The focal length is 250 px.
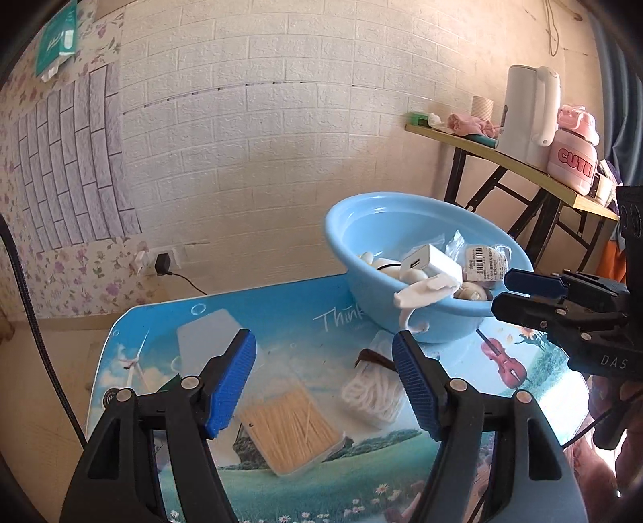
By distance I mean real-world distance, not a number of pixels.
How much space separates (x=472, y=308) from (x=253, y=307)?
23.3 centimetres

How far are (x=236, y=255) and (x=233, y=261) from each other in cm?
2.6

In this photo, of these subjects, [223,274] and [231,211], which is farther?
[223,274]

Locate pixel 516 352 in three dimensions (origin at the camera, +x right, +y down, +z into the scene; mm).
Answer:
(238, 103, 222)

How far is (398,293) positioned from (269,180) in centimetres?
62.2

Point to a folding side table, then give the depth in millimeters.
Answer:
(517, 165), 333 millimeters

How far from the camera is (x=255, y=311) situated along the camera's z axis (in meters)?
0.278

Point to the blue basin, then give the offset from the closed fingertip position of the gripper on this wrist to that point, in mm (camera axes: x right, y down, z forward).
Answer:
(406, 225), offset (129, -101, 229)

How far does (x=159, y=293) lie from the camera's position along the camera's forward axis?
80.5 centimetres

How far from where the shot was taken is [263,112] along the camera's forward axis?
562 millimetres

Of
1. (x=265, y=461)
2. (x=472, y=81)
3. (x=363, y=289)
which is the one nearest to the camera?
(x=265, y=461)

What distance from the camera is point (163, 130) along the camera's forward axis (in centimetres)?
50.1

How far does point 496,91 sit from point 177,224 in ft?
4.312

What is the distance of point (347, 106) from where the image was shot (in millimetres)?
601

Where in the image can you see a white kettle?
(529, 111)

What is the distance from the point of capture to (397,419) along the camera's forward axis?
0.578 ft

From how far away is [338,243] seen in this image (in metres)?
0.218

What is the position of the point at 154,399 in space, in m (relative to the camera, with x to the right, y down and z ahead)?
(-0.060, 0.046, 0.063)

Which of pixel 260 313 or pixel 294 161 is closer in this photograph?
pixel 260 313

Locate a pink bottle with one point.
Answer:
(573, 161)

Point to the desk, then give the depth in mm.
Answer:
[281, 318], 272 mm

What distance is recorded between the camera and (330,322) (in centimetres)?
26.9
